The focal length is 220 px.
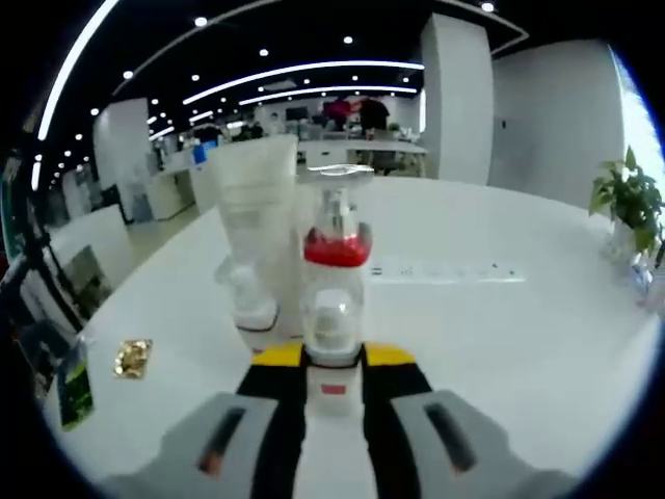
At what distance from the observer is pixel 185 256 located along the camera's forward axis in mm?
364

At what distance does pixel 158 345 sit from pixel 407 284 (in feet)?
1.111

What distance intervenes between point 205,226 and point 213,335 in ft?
1.210

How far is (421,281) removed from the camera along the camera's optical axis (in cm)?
27.8

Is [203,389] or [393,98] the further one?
[393,98]

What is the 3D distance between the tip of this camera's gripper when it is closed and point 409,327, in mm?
116

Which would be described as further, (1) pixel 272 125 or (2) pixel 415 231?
(1) pixel 272 125

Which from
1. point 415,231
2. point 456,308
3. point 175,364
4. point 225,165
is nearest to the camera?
point 225,165

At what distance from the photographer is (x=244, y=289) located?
12.3cm

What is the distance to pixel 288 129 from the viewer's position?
4.836 metres

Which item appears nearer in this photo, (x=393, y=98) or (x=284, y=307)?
(x=284, y=307)

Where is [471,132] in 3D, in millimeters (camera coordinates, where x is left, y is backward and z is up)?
(-1503, -1781, 1248)

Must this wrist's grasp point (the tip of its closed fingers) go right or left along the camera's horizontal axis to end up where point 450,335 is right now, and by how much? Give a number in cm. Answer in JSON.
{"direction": "right", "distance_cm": 11.5}

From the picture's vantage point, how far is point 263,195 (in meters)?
0.117

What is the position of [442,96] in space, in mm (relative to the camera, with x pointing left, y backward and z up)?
(-1138, -1661, 1579)

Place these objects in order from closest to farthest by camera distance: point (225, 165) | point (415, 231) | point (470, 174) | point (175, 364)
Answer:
1. point (225, 165)
2. point (175, 364)
3. point (415, 231)
4. point (470, 174)

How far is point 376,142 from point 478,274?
2670 millimetres

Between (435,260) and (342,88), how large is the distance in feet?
18.597

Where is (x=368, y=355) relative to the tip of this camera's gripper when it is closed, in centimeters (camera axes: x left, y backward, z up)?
(-0.6, 3.2, 0.3)

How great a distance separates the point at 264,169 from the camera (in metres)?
0.112

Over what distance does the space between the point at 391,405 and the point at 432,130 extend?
2.739 meters

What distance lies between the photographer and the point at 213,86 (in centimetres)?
341.7

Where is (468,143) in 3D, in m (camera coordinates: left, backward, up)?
(-1.478, -1.859, 1.130)

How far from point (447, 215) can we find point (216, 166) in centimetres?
49.8

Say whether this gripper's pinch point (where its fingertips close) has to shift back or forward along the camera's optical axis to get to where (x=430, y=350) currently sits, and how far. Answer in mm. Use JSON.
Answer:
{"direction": "forward", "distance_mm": 57}

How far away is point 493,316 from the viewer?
0.674ft

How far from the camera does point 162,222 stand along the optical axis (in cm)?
263.1
